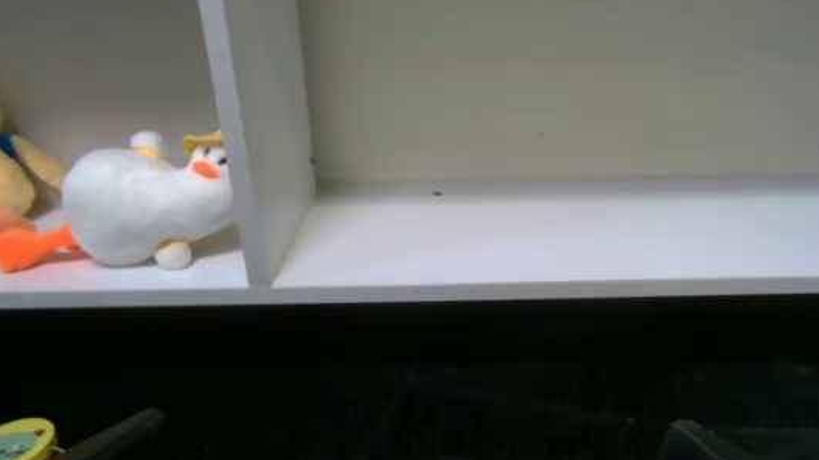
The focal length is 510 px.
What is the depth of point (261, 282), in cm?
31.4
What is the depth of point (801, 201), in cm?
42.1
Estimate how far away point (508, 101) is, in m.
0.439
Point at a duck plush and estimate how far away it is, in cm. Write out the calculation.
Pixel: (145, 205)
Edge pixels: (109, 150), (110, 265)
Size in the image = sqrt((110 - 109)^2 + (265 - 150)^2) = 115 px
Actual size ≈ 7.4 cm
Distance from the camera = focal length * actual size / size in the image = 510 * 7.4 / 115 = 32.8 cm
